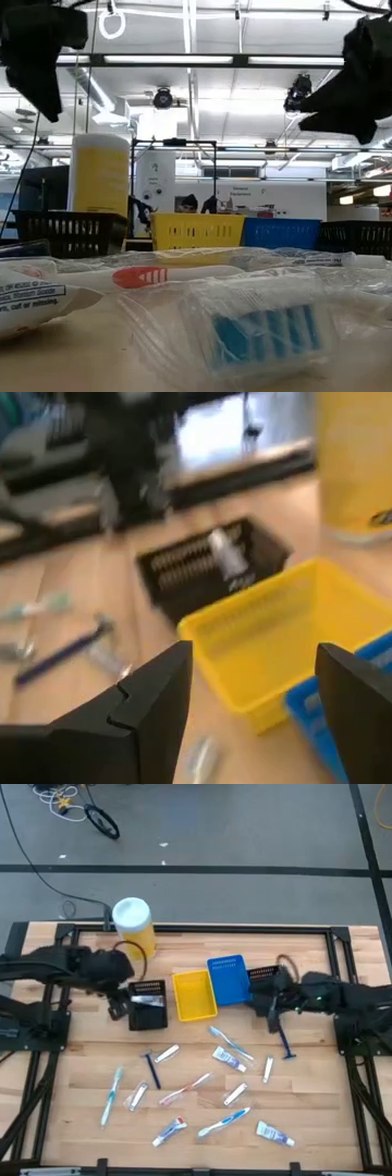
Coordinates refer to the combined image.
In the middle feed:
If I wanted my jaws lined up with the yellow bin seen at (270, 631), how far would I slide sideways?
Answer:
That's 32 mm right.
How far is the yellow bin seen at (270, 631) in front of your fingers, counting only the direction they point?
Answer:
About 232 mm, forward only.
